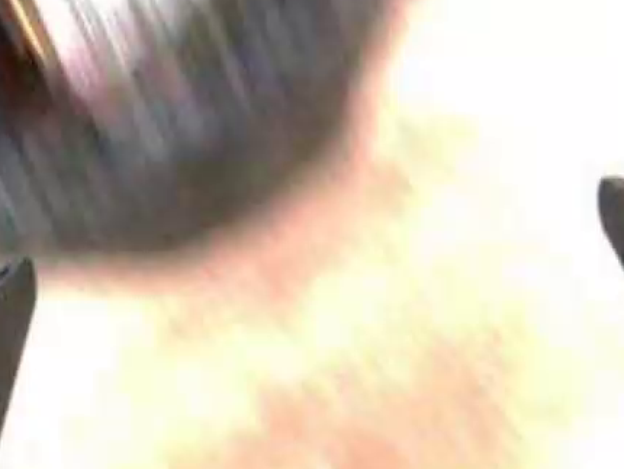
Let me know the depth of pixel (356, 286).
420 millimeters
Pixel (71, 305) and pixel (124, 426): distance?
71 millimeters
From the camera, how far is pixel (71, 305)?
423 millimeters
